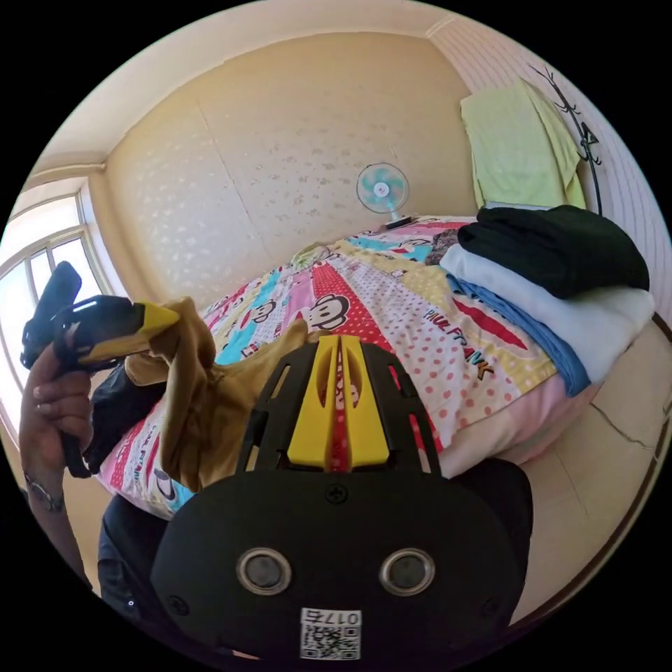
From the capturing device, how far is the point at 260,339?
0.542 meters

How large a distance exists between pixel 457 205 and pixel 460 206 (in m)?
0.036

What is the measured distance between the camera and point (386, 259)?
2.125 feet

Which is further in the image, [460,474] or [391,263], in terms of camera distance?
[391,263]

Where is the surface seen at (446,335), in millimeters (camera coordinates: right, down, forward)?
(151, -10, 243)

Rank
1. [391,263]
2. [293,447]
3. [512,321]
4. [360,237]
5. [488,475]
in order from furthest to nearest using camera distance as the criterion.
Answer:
[360,237] > [391,263] > [512,321] > [488,475] > [293,447]

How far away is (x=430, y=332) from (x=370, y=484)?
263mm

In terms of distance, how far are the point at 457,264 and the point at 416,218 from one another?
4.031 feet

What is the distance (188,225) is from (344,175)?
140.7cm

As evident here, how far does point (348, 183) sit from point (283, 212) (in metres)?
0.575

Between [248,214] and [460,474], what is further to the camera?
[248,214]

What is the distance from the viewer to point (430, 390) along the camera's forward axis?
19.1cm

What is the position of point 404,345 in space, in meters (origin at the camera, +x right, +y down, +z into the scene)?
(0.095, 0.003, 0.265)

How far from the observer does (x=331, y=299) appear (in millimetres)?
540

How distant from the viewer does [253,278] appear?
5.218 feet

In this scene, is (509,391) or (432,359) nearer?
(509,391)

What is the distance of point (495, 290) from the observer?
0.238 metres

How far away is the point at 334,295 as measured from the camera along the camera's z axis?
0.553 m

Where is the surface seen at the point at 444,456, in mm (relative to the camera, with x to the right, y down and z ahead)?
(99, 103, 147)

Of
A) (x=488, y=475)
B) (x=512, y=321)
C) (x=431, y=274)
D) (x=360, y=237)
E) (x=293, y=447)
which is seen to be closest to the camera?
(x=293, y=447)

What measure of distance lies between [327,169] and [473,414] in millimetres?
1792

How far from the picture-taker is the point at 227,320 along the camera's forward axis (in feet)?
2.807

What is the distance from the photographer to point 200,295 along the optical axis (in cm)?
159.5
